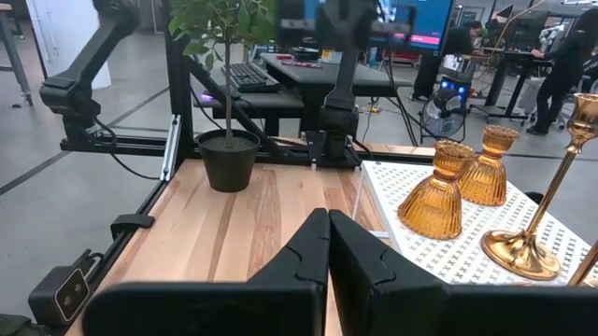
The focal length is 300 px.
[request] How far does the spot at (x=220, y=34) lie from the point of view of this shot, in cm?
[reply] 49.7 cm.
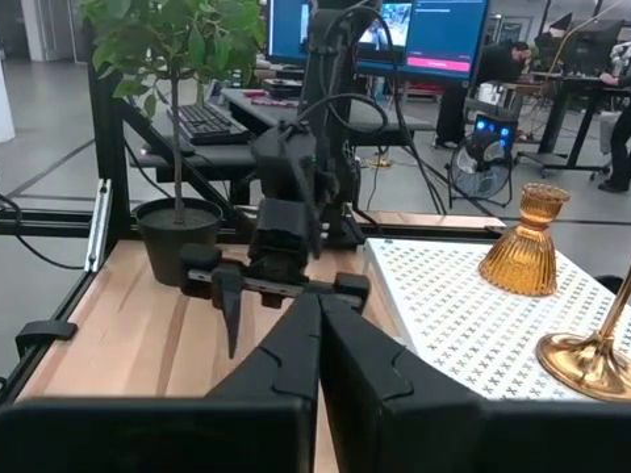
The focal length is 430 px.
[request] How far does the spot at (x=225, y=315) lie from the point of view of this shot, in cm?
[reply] 37.9 cm.
